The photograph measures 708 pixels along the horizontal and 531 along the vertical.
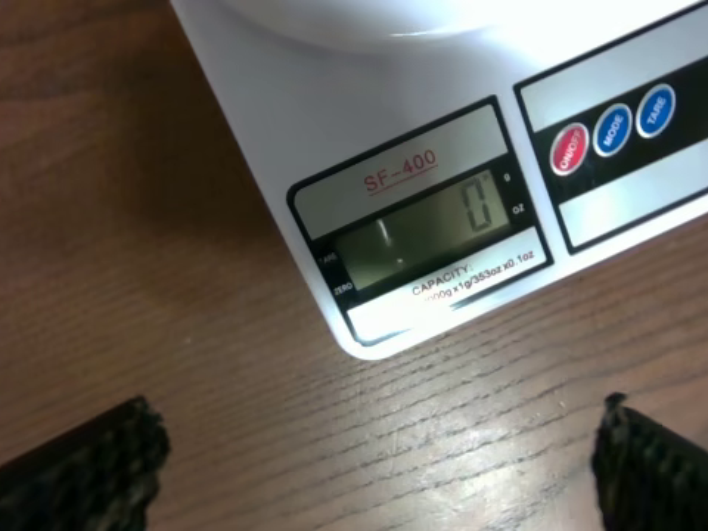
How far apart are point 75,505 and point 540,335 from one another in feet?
0.469

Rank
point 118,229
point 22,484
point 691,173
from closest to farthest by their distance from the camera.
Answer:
point 22,484 → point 691,173 → point 118,229

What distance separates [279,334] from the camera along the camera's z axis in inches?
6.61

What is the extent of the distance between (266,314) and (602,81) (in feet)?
0.424

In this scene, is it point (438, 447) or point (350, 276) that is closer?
point (350, 276)

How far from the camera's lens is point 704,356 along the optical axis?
16.7 cm

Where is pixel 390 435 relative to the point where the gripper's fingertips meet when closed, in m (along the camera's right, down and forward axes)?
(0.008, 0.028, 0.077)

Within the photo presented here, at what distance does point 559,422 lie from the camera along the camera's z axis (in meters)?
0.171

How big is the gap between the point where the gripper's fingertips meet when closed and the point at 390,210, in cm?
7.0

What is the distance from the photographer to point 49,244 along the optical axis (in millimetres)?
165

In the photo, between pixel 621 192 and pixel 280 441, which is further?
pixel 280 441

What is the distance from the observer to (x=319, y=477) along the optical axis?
6.87 inches

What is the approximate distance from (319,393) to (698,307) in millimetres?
140

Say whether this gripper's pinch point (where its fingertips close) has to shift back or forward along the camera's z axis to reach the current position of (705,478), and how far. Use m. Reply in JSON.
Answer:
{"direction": "back", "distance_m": 0.030}

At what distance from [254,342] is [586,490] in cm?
13.5

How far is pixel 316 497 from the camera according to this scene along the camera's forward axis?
0.576 feet

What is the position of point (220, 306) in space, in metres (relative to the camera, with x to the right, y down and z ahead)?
(-0.045, 0.014, 0.167)

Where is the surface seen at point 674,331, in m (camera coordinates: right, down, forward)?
(0.117, 0.024, 0.166)

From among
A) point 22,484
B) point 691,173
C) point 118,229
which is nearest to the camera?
point 22,484

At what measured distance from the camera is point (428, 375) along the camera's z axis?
0.556ft

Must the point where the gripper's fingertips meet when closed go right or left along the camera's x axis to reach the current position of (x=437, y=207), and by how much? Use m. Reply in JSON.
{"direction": "right", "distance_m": 0.020}

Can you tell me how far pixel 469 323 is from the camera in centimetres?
16.7

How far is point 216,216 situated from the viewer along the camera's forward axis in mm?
163

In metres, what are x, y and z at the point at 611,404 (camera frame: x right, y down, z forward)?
(0.095, 0.051, 0.170)

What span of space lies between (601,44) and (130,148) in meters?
0.149

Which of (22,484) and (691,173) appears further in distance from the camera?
(691,173)

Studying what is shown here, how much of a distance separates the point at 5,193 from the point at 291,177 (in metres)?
0.099
